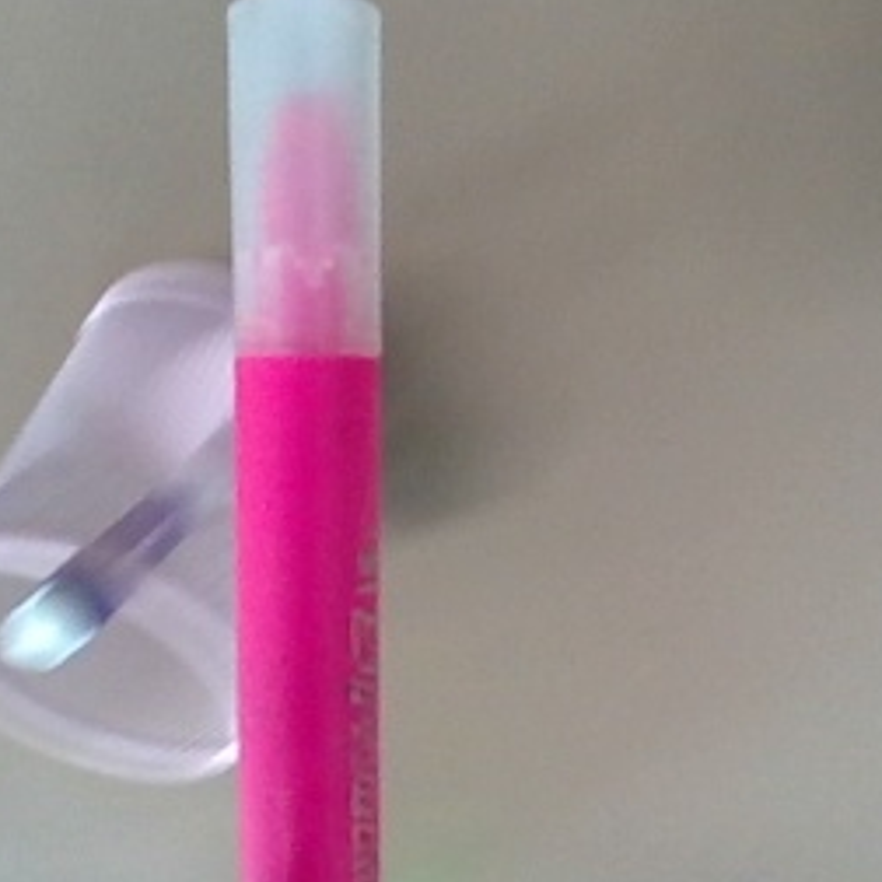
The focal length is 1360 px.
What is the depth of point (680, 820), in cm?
49.3
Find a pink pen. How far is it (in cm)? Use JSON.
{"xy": [306, 40], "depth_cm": 13.7}
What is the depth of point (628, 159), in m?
0.282
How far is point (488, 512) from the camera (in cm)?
38.4
